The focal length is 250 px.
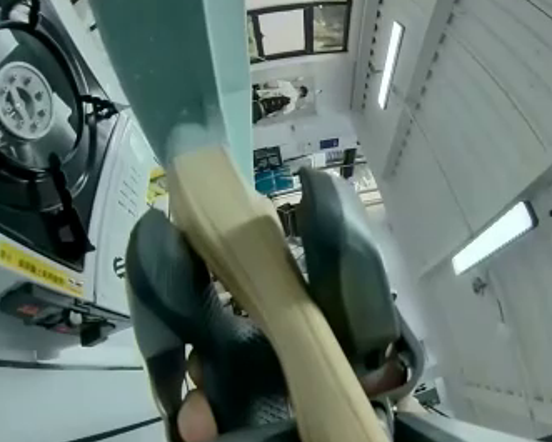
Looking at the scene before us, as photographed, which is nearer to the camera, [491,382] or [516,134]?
[516,134]

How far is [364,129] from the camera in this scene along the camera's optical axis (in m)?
4.40

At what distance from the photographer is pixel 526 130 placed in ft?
4.38

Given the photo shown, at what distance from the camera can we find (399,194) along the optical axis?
381.1cm

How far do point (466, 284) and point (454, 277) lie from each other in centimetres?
22.6

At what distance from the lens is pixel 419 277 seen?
11.053 ft

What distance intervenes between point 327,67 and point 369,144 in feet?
4.77

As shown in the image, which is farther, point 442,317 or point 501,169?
point 442,317

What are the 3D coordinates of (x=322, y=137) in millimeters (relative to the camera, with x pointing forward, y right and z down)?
(4754, 799, -1561)

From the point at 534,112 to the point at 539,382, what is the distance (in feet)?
7.57

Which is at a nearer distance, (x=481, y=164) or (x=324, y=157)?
(x=481, y=164)

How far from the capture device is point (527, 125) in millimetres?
1309

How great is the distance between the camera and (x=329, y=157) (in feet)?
16.06

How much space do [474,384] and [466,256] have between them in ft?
6.42

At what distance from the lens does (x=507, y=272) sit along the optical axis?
63.32 inches

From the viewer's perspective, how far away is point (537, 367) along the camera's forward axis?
1.14 m

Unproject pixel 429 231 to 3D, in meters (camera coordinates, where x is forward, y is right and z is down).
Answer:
(2.993, 2.012, 0.045)

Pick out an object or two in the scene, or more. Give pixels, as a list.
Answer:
- wooden handle (274, 319)
